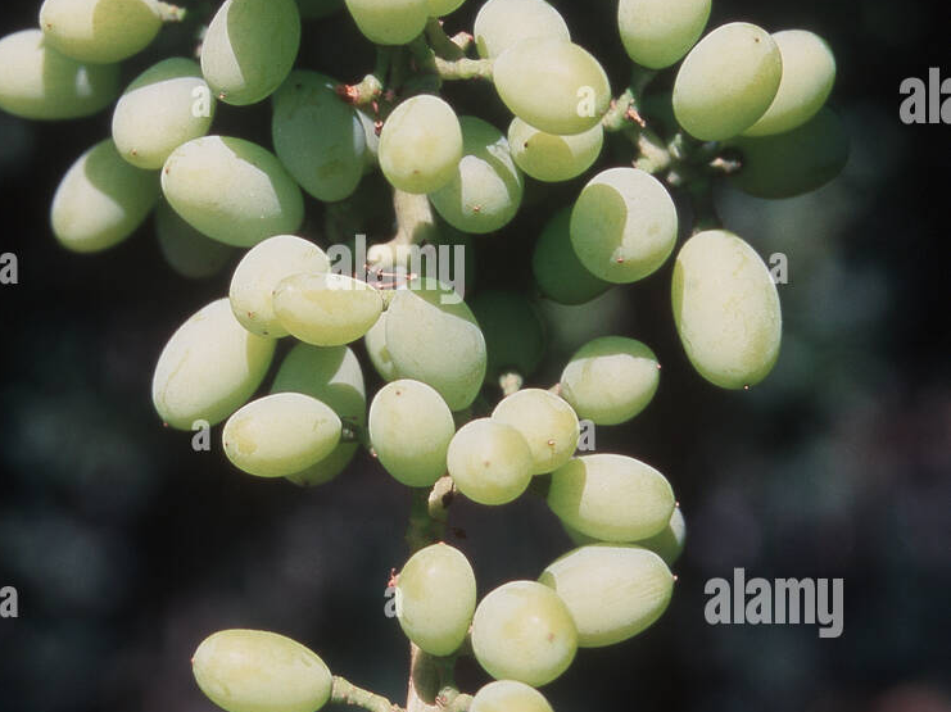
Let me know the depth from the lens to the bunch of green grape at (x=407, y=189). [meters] Roughly 0.205 m
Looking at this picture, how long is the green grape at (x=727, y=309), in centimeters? Roughly 2.3 cm
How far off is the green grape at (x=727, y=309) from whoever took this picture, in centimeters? Roughly 21.4 cm
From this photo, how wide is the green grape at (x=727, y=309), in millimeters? Roughly 15 mm
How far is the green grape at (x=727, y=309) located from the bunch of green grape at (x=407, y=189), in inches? Roughly 2.0 in
